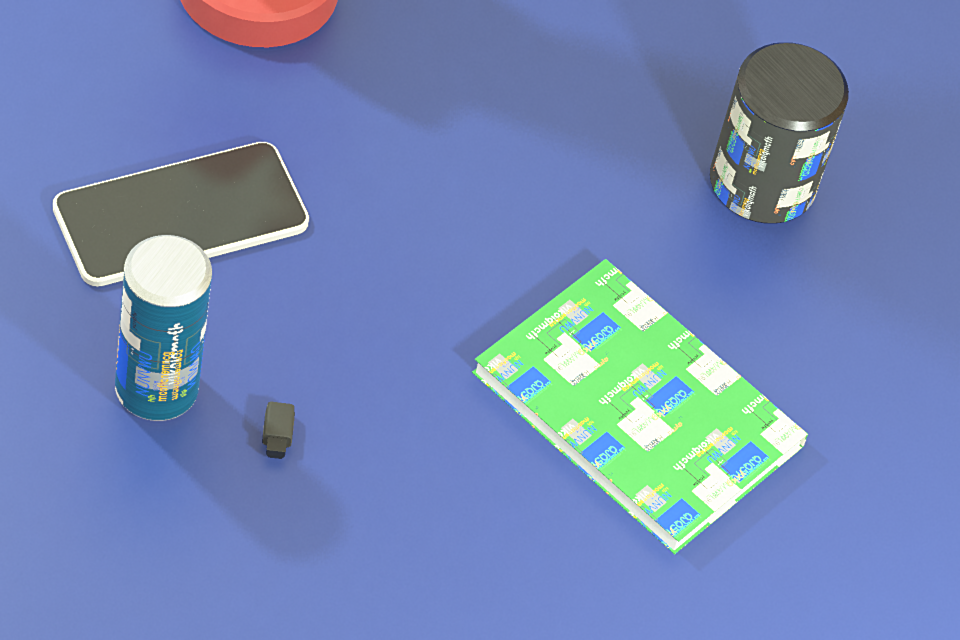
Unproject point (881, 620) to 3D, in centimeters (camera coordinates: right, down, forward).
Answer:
(25.2, 18.8, 222.1)

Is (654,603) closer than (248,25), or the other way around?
(654,603)

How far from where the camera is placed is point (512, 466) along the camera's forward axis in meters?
2.251

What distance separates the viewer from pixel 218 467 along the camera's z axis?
2.222 meters

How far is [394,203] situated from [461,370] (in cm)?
13.8

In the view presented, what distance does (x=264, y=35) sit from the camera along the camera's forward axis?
240.6cm

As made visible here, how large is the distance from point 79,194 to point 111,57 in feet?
0.410

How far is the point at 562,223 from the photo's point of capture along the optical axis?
2367mm

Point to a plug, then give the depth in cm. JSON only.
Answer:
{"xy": [278, 428], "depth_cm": 222.9}

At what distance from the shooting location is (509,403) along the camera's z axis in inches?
89.65

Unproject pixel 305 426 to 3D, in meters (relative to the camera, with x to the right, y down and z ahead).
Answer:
(-0.111, 0.068, 2.248)

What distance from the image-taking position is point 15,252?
2296 millimetres

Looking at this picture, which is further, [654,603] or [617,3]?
[617,3]

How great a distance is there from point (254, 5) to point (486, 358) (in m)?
0.308

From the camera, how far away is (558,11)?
2474mm

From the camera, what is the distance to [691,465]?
2.250 m

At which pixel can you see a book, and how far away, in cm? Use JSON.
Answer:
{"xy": [639, 405], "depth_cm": 227.1}

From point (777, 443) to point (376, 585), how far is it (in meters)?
0.280
